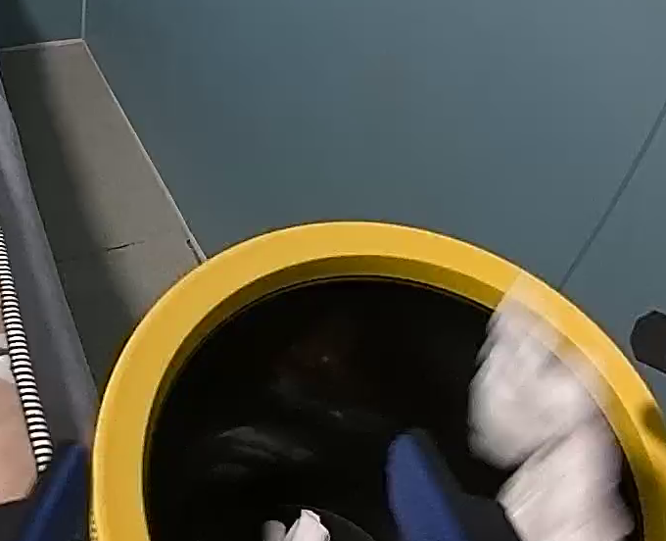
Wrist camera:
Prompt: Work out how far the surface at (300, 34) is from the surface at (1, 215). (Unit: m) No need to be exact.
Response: 0.42 meters

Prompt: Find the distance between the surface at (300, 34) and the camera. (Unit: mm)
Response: 653 millimeters

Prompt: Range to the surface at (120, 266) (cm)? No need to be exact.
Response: 98 centimeters

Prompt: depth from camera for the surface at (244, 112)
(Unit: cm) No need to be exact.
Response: 81 centimeters

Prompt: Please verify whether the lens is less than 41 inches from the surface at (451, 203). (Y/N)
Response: Y

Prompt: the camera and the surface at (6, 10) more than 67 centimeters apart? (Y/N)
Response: Y

